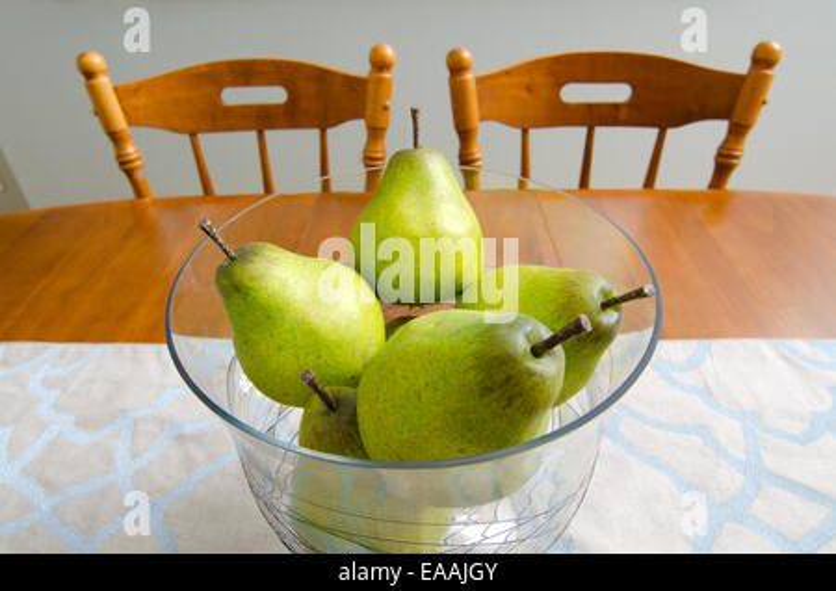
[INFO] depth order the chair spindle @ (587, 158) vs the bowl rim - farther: The chair spindle
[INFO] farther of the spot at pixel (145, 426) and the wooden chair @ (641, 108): The wooden chair @ (641, 108)
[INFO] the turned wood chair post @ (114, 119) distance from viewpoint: 0.922 metres
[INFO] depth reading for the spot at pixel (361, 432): 0.456 metres
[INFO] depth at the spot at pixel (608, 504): 0.552 metres
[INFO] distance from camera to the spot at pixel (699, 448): 0.581 metres
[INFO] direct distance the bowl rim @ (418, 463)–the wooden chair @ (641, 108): 0.700 metres
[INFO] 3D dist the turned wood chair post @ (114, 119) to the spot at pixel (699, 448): 0.723 metres
